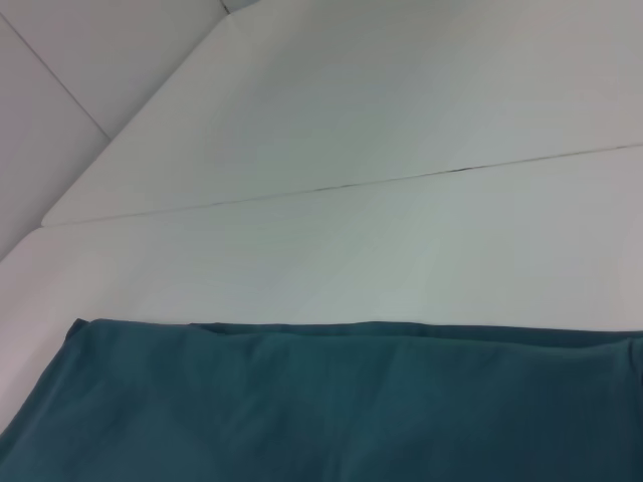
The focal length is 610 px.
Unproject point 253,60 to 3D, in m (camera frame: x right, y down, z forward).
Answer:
(-0.115, -0.287, 0.958)

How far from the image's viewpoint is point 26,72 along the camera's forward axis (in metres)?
0.945

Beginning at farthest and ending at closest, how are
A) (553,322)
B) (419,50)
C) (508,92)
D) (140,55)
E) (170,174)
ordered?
(140,55), (170,174), (419,50), (508,92), (553,322)

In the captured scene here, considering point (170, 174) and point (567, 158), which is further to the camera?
point (170, 174)

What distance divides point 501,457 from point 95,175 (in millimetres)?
820

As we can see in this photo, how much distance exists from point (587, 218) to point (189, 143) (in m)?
0.590

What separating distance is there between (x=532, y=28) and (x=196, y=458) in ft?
1.572

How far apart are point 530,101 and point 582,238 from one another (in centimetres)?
17.1

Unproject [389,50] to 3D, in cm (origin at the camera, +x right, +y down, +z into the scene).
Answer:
(7.2, -22.6, 71.5)

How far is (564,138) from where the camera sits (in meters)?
0.442

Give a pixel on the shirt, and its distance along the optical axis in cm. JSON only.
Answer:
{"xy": [332, 402], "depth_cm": 36.8}

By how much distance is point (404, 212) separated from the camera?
0.475 m

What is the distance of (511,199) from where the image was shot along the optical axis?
42.3 cm

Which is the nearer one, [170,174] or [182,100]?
[170,174]

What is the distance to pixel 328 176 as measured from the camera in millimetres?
576

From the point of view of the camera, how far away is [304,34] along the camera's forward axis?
92.0 cm

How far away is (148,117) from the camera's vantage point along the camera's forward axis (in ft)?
3.380

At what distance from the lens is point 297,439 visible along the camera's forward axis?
0.361 meters
